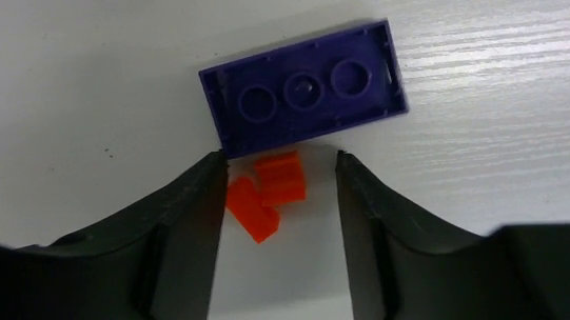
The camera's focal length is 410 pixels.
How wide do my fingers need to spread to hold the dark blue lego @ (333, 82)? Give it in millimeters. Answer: Approx. 32 mm
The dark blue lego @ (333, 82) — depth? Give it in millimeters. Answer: Approx. 138 mm
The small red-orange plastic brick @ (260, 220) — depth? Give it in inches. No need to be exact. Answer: Approx. 6 in
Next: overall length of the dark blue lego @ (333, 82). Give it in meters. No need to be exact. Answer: Approx. 0.06 m
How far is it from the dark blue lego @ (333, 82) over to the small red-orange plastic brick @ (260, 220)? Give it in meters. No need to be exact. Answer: Approx. 0.06 m
